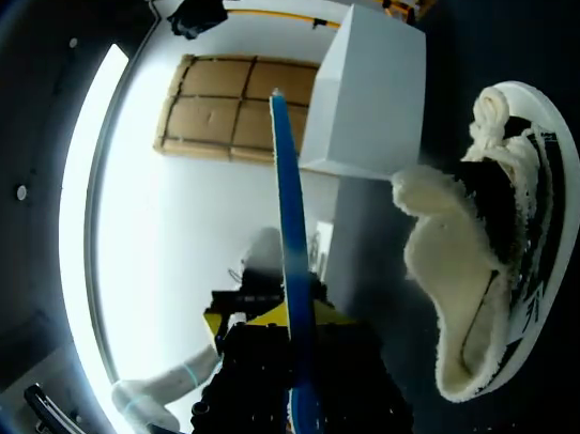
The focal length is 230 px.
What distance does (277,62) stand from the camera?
1.355m

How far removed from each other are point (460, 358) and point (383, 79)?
13.91 inches

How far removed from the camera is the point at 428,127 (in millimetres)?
269

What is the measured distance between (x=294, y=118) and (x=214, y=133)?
0.532m

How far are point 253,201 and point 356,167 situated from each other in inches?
49.45

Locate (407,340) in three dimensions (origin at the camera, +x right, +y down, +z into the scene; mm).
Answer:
(156, 167, 243)

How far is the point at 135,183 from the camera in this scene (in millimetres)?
1462

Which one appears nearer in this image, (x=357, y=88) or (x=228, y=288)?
(x=357, y=88)

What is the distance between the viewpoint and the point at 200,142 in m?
1.369

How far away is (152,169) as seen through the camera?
1467 mm

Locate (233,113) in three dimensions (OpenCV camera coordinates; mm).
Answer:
(-379, -683, 1364)

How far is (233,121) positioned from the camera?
136.6 cm

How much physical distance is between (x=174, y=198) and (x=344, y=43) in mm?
1481

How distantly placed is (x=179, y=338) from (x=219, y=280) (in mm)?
694

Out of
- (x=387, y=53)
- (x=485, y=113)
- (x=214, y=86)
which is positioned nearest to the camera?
(x=485, y=113)

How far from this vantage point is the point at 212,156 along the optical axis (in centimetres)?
144.1

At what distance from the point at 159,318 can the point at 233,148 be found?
144.7 cm

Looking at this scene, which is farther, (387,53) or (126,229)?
(126,229)

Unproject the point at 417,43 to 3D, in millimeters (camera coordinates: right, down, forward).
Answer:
(211, -300, 253)

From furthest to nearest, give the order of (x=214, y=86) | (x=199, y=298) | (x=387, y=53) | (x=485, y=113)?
(x=199, y=298), (x=214, y=86), (x=387, y=53), (x=485, y=113)

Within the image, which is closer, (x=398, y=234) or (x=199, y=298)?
(x=398, y=234)

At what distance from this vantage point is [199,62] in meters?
1.345

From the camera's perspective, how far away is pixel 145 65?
4.659 feet
